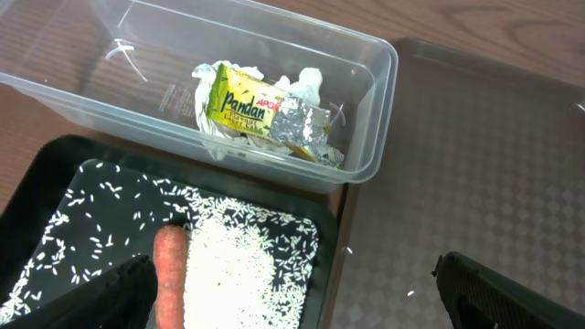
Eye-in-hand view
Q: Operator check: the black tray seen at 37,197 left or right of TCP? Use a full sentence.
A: To center on the black tray seen at 37,197, the arm must translate left.
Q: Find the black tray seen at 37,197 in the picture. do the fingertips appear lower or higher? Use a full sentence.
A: In the picture, the fingertips appear lower than the black tray seen at 37,197.
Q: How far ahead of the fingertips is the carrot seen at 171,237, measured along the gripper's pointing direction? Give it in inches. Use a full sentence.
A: In the gripper's forward direction, the gap from the tips to the carrot seen at 171,237 measures 5.2 in.
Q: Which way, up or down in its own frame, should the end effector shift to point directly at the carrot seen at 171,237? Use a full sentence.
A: For pointing at the carrot seen at 171,237, the required vertical shift in the gripper's frame is down.
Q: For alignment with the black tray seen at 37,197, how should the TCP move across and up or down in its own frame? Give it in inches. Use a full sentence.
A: In the gripper's frame, pointing the fingers straight at the black tray seen at 37,197 calls for a shift of 8.9 in left and 2.7 in down.
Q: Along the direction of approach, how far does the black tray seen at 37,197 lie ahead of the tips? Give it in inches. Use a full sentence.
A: The along-axis distance from the fingertips to the black tray seen at 37,197 works out to 5.9 in.
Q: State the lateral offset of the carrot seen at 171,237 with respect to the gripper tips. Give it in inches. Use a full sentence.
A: I need to move sideways to line up with the carrot seen at 171,237, and the move is 4.2 in left.
